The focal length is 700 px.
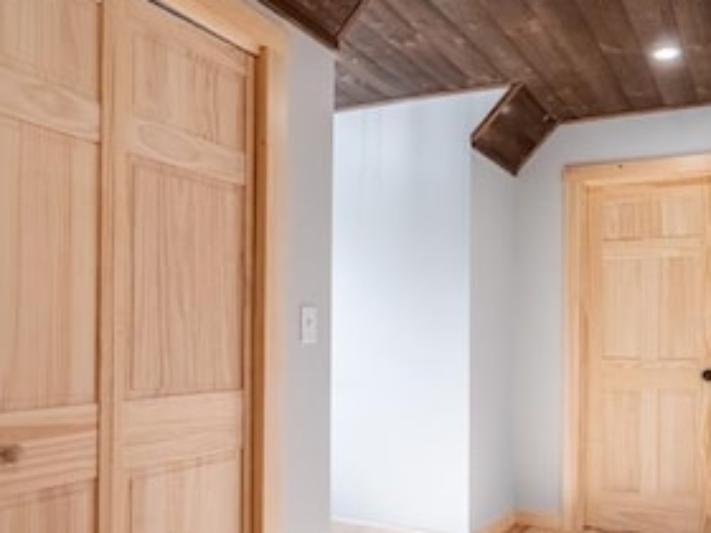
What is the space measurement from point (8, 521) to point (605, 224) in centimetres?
320

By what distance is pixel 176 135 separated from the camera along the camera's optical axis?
1969 millimetres

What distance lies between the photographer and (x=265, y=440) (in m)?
2.09

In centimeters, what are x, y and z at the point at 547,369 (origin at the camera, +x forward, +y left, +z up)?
(383, -111, -59)

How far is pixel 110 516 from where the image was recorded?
1.72 m

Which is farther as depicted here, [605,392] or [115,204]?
[605,392]

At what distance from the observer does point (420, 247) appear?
3.64m

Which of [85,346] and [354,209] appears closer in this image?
[85,346]

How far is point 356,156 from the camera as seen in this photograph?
3.92 metres

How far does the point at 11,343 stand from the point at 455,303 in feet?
7.45

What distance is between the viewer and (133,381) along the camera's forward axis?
1.81 metres

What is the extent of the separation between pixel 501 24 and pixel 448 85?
0.72 m

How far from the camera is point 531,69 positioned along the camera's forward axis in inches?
127

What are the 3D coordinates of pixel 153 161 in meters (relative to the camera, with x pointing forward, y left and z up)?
(1.90, 0.48, 0.25)

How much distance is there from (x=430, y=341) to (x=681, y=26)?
71.9 inches

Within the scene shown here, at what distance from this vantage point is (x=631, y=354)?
12.0 feet

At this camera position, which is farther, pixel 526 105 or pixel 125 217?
pixel 526 105

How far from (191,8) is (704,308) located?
9.30ft

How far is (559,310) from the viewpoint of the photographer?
12.6 ft

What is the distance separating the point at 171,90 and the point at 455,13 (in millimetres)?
1267

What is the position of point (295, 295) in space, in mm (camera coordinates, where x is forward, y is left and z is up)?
(2252, 167, -101)
